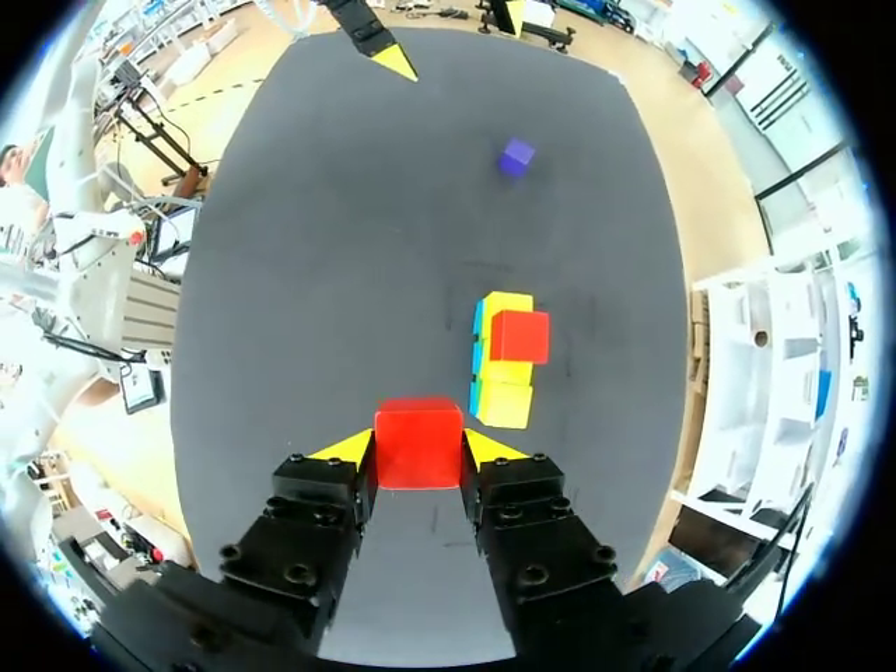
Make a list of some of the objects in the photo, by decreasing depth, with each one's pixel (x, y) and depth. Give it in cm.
- purple cube: [514, 161], 28.3 cm
- yellow cube: [494, 303], 19.8 cm
- yellow cube: [515, 373], 19.3 cm
- yellow cube: [506, 405], 19.1 cm

